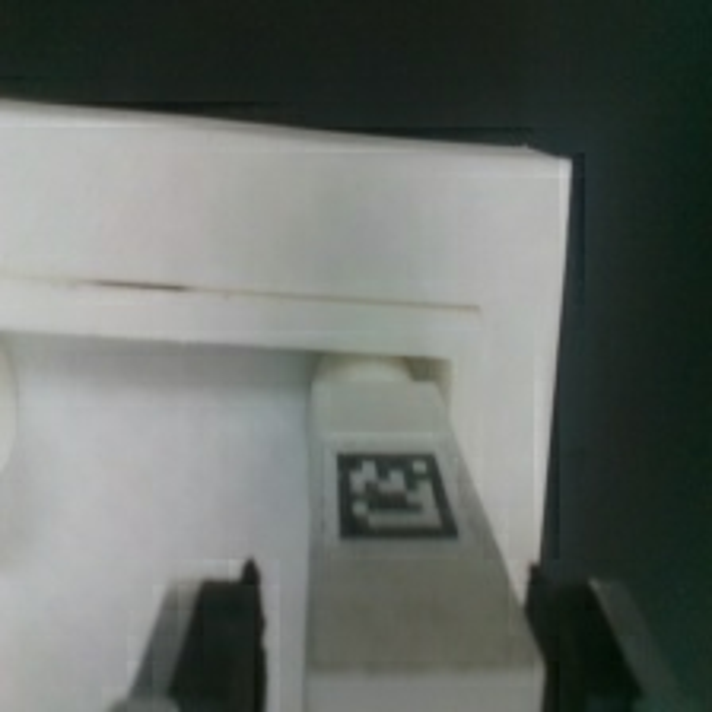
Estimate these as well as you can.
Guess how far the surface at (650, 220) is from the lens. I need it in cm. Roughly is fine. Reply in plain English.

Around 15 cm.

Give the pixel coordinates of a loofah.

I don't see the loofah anywhere in the frame.

